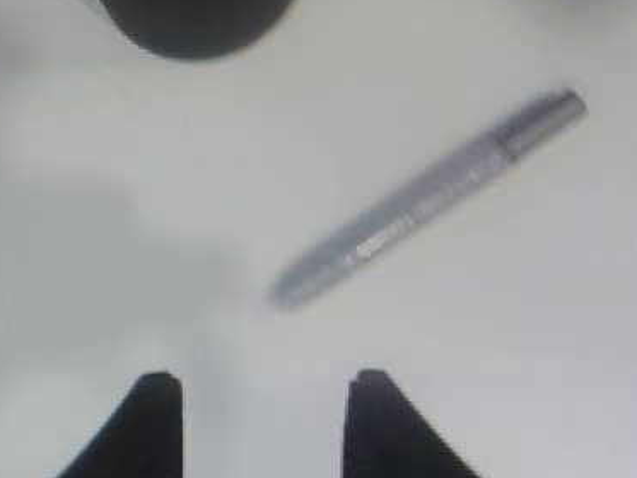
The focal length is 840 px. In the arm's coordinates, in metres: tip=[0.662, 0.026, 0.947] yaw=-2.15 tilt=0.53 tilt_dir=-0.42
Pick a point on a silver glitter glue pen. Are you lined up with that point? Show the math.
Silver glitter glue pen: at (432, 195)
Where the gripper would land: (302, 375)
Gap right in the image ~ 0.047 m
Gap up in the image ~ 0.064 m
Image right, in the arm's axes = (cos(yaw), sin(yaw)) = (cos(-2.15), sin(-2.15)) = (-0.547, -0.837)
Image up, in the arm's axes = (-sin(yaw), cos(yaw)) = (0.837, -0.547)
Move = gap right * image right + gap up * image up = 0.047 * (-0.547, -0.837) + 0.064 * (0.837, -0.547) = (0.028, -0.074) m
Target = tip + move = (0.662, 0.026) + (0.028, -0.074) = (0.690, -0.048) m
Length of the move = sqrt(0.028**2 + (-0.074)**2) = 0.079 m
Lined up (within 0.02 m)? 0.079 >= 0.02, so no
